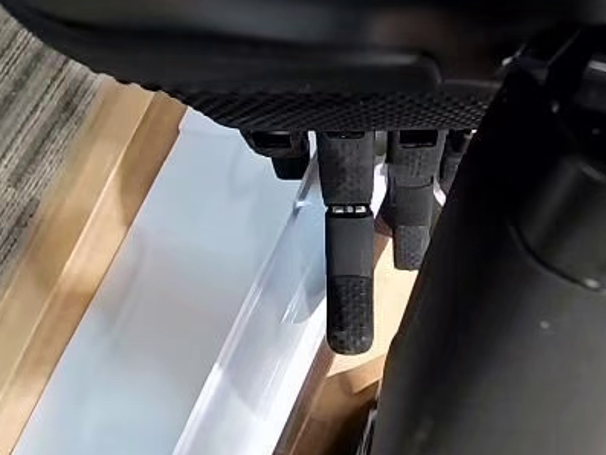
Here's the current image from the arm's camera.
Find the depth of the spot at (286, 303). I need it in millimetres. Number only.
196
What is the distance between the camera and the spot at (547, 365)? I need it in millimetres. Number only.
66
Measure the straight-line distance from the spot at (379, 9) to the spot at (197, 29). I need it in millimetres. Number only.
22
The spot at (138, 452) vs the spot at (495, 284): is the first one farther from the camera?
yes
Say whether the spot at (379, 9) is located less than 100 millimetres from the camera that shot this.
yes
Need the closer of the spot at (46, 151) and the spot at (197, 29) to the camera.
spot at (197, 29)
